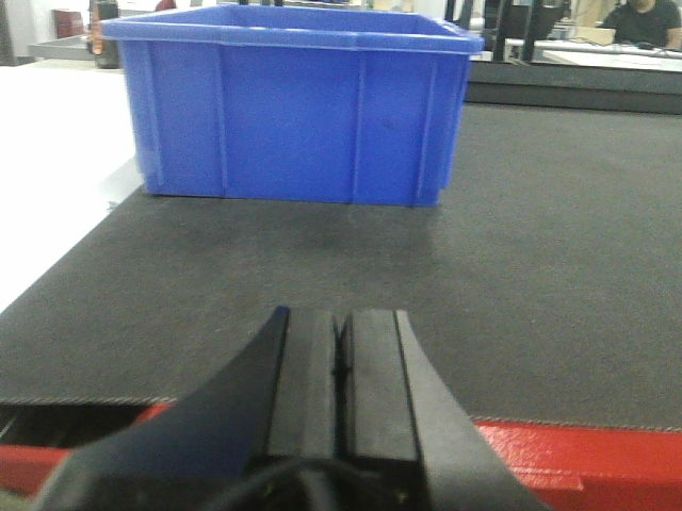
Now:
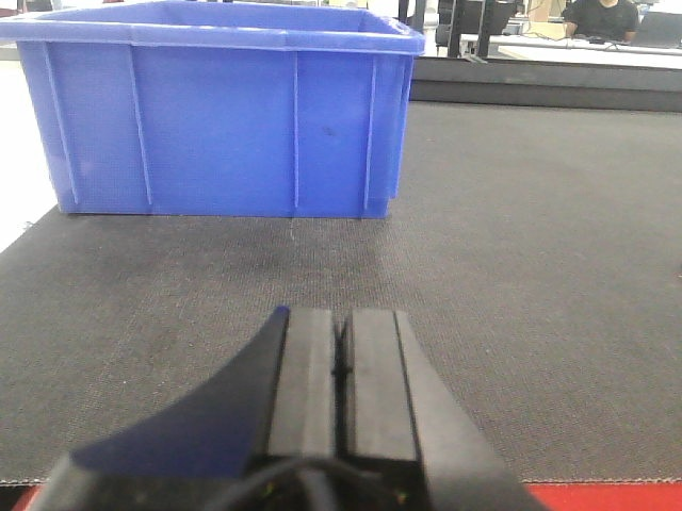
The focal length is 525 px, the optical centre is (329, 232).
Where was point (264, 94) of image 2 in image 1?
[331, 90]
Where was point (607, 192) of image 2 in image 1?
[651, 190]
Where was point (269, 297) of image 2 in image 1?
[334, 269]
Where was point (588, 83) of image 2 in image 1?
[635, 87]
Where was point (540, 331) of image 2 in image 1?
[582, 307]
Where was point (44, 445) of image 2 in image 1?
[159, 373]
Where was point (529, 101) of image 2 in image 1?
[575, 104]
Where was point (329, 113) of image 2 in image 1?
[389, 108]
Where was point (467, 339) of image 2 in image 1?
[514, 310]
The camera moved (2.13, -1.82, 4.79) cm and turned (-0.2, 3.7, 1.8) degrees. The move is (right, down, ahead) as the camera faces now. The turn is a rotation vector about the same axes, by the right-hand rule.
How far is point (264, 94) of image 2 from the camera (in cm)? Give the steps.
Same point in image 1: (331, 90)
Lens distortion: small
With the camera's turn undone = (331, 90) rotated by (0.2, -3.7, -1.8) degrees = (293, 88)
Parallax in x = 293 - 264 = 29 px
Pixels from centre = 293 - 329 = -36 px
Depth = (focal length · move right - pixels from centre · move ahead) / parallax = (525 · 2.13 - (-36) · 4.79) / 29 = (1118.25 - (-172.44)) / 29 = 1290.69 / 29 = 44.5 cm
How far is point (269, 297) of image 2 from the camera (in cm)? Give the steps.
Same point in image 1: (334, 269)
Lens distortion: small
With the camera's turn undone = (334, 269) rotated by (0.2, -3.7, -1.8) degrees = (301, 268)
Parallax in x = 301 - 269 = 32 px
Pixels from centre = 301 - 329 = -28 px
Depth = (focal length · move right - pixels from centre · move ahead) / parallax = (525 · 2.13 - (-28) · 4.79) / 32 = (1118.25 - (-134.12)) / 32 = 1252.37 / 32 = 39.1 cm
